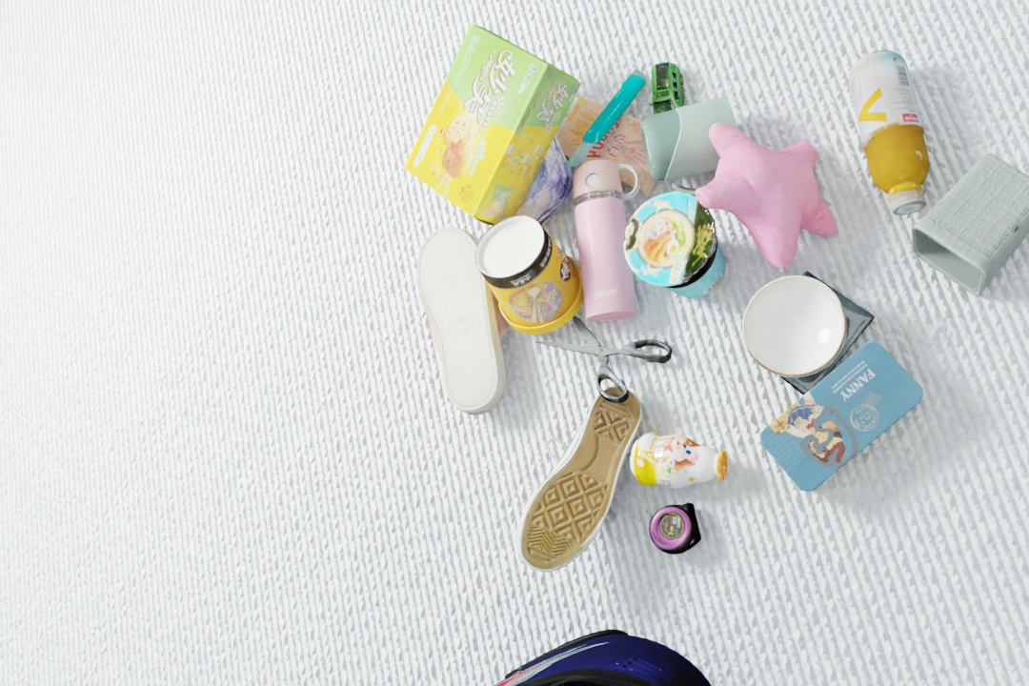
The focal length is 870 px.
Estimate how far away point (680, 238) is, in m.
0.983
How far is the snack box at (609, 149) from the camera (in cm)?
115.8
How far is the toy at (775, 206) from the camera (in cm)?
100.1
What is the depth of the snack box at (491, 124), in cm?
110.5
